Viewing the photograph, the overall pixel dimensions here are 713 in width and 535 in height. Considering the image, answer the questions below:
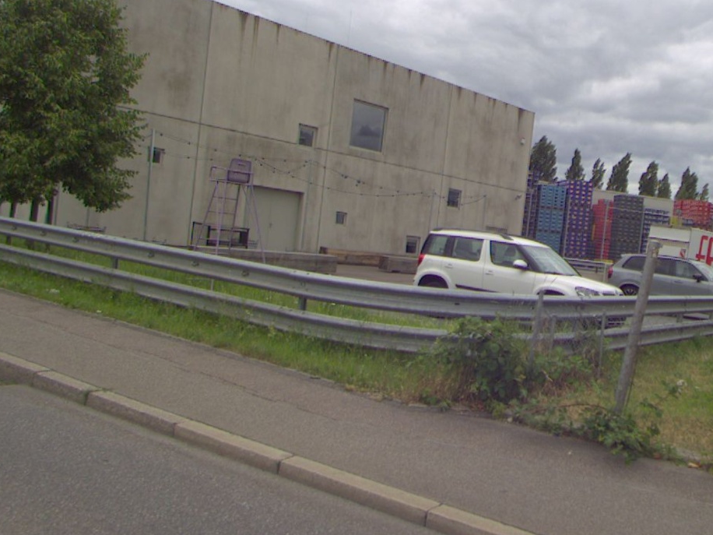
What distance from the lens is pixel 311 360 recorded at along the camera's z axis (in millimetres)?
8319

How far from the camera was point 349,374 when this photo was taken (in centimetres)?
757

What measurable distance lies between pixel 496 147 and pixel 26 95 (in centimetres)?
2178

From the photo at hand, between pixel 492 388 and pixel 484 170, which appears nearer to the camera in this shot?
pixel 492 388

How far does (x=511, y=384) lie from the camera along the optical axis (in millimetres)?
6783

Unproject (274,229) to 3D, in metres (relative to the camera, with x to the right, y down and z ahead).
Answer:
(-2.67, -1.25, 27.31)

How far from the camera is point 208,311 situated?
414 inches

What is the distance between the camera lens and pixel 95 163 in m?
16.6

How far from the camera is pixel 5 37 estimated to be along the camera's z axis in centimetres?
1623

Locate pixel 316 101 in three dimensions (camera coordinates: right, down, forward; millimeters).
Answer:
(-1301, -5560, 27526)

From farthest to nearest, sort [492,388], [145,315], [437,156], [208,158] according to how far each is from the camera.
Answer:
[437,156]
[208,158]
[145,315]
[492,388]

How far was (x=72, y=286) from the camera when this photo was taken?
12853 mm

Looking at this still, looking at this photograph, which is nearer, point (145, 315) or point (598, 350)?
point (598, 350)

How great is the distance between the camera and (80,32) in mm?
17409

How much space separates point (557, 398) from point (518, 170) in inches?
1097

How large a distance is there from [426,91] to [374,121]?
3337mm

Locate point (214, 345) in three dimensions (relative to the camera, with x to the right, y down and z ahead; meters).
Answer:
(-1.50, 0.82, 8.84)

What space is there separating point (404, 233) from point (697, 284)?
13029mm

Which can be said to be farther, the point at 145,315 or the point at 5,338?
the point at 145,315

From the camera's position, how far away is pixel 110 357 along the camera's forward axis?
803 cm

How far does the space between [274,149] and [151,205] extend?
4.56m

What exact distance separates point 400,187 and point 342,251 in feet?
12.1

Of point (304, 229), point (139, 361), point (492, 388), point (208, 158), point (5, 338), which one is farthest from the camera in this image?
point (208, 158)
